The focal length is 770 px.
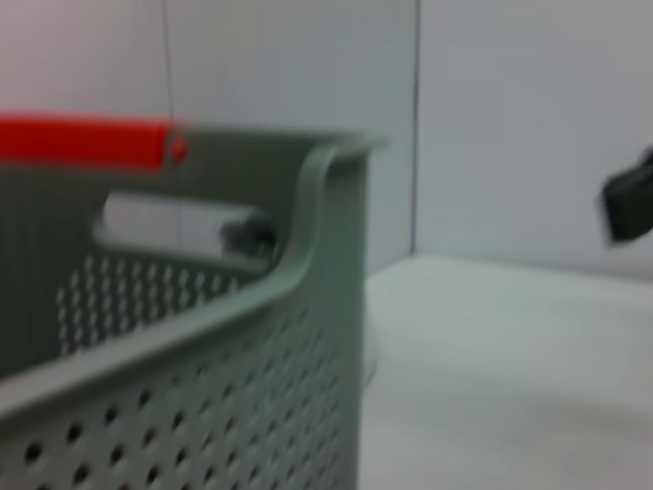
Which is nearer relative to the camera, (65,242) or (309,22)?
(65,242)

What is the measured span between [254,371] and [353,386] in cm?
7.1

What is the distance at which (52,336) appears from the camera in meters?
0.411

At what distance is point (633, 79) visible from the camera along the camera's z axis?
759 mm

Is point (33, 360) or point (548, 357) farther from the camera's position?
point (548, 357)

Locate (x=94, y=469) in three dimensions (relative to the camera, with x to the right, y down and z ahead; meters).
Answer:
(-0.051, 0.049, 0.168)

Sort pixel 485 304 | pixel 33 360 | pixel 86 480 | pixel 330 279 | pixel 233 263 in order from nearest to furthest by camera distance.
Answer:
1. pixel 86 480
2. pixel 330 279
3. pixel 233 263
4. pixel 33 360
5. pixel 485 304

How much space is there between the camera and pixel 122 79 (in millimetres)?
505

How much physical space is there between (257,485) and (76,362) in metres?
0.089

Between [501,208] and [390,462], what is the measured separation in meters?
0.473

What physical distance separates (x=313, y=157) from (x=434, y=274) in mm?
601

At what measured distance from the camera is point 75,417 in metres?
0.161

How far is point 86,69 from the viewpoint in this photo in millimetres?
481

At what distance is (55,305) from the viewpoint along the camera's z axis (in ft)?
1.339

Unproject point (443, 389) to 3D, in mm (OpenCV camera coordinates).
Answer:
(81, 100, 528)

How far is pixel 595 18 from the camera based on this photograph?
0.762 metres

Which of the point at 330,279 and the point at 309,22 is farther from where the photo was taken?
the point at 309,22

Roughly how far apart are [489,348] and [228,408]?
1.393 feet

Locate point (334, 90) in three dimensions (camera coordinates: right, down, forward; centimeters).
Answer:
(0.8, -14.3, 71.9)

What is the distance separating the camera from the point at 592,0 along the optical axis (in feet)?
2.494

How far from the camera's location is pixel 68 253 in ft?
1.310

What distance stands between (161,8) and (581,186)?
476mm

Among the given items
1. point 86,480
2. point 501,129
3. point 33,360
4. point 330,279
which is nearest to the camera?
point 86,480
